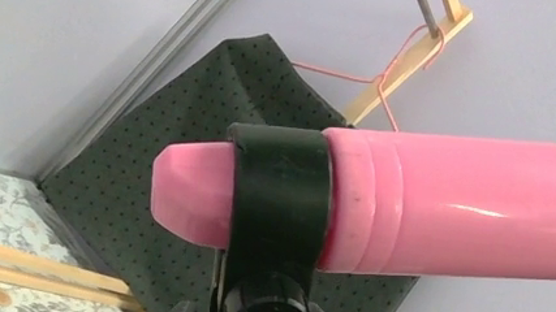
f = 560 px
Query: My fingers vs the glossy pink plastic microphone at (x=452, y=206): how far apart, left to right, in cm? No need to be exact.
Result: 4 centimeters to the right
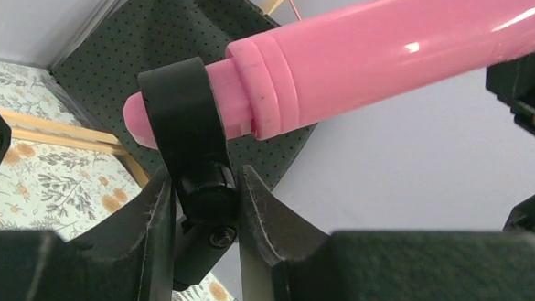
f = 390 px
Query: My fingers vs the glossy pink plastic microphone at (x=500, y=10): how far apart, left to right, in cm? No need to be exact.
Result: 9 centimeters to the right
